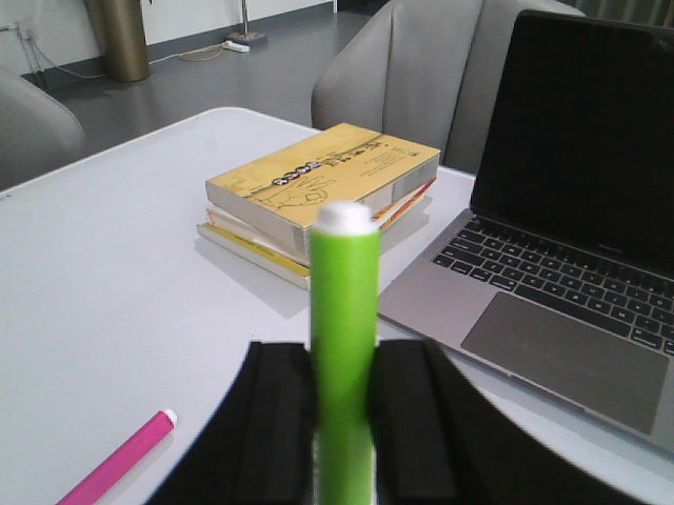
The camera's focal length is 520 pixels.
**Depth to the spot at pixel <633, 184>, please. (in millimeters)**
489 mm.

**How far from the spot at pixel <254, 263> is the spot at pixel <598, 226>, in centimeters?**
34.4 cm.

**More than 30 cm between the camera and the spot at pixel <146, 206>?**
Yes.

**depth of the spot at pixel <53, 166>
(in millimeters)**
802 mm.

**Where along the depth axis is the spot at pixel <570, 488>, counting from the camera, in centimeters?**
6.8 cm.

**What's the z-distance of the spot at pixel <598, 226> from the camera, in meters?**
0.519 m.

